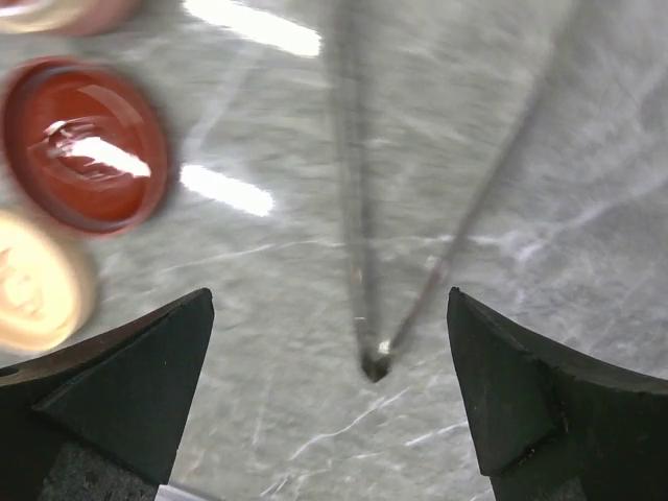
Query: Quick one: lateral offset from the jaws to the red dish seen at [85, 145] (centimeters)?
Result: Close to 17.0 cm left.
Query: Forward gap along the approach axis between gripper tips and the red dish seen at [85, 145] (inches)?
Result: It's 5.8 in.
